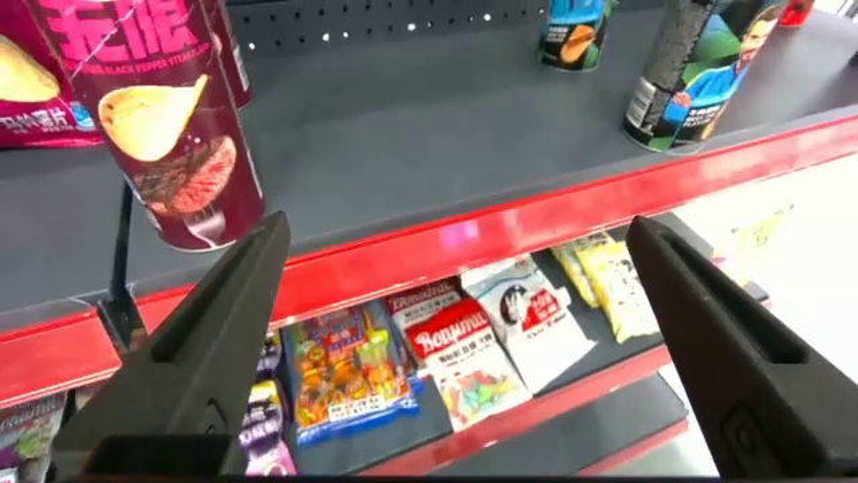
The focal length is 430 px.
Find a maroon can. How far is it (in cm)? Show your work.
Position in the image: (160, 121)
Edges: (104, 135), (223, 69)
Size in the image = √((223 - 104)² + (135 - 69)²) = 136 px
True size ≈ 6.2 cm
Distance from the camera = focal length × true size / size in the image = 430 × 6.2 / 136 = 19.6 cm
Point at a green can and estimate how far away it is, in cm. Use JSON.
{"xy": [684, 81], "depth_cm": 30.8}
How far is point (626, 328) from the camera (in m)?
0.706
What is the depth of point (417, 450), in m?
0.574
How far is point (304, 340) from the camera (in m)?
0.634
